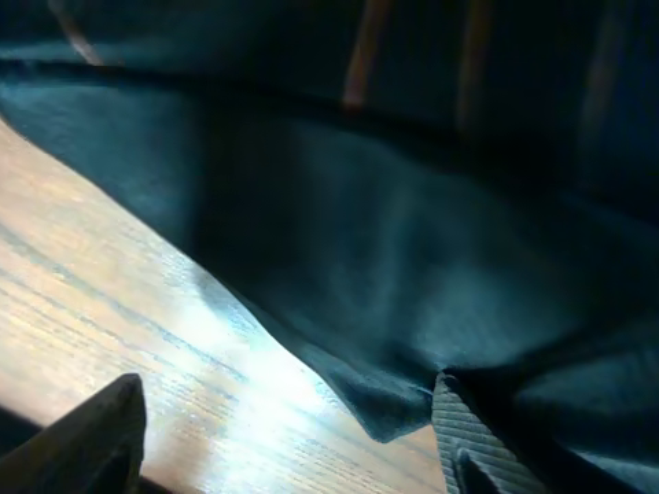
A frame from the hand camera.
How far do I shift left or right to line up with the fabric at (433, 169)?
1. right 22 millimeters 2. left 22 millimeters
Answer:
1
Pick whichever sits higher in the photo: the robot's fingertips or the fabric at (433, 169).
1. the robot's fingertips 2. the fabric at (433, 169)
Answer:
2
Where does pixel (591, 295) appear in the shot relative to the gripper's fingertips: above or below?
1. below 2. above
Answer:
2
